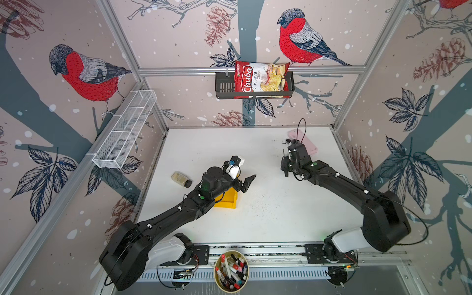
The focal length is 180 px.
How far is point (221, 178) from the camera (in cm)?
60.4
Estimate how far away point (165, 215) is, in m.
0.50
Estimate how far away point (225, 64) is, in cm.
95.5
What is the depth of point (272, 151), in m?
1.15
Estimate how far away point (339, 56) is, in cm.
91.5
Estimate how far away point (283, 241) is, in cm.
80.4
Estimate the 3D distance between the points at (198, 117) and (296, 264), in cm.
97.7
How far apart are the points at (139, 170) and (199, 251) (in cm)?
53.5
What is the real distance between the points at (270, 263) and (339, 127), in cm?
97.2
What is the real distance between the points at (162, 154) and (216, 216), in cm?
52.5
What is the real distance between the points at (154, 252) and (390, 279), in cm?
88.1
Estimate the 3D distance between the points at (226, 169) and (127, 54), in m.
0.73
